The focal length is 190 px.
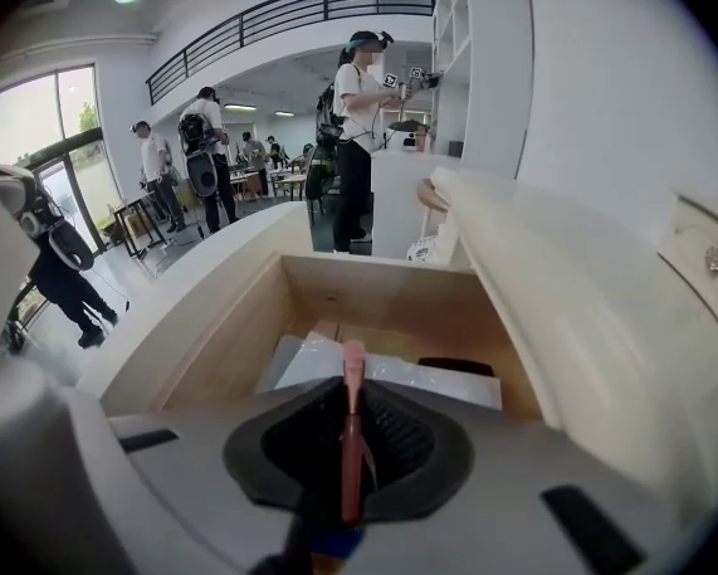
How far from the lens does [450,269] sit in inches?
4.97

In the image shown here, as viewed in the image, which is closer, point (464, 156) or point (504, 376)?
point (504, 376)

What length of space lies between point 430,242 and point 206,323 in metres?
0.76

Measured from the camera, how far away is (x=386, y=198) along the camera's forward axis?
763 millimetres

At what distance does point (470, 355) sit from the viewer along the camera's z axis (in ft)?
0.46

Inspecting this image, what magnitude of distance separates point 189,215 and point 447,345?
420.2 cm

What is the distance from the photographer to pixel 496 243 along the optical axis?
6.5 cm

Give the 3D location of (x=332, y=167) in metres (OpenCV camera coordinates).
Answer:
(-0.209, -0.951, 1.358)

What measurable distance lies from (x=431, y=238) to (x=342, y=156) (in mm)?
839

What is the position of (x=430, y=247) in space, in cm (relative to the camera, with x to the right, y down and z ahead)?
(27.5, -15.5, 69.6)

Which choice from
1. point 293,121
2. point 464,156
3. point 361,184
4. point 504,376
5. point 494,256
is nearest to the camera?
point 494,256

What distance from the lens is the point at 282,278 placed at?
0.528ft

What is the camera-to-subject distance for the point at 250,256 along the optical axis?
12.6 cm

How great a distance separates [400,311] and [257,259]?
118 mm

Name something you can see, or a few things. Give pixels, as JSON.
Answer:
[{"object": "clear plastic packet", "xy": [391, 373]}, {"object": "thin pink stick", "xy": [352, 434]}]

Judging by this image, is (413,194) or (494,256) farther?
(413,194)

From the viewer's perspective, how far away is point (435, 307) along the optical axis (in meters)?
0.14

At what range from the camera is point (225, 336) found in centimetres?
10.4
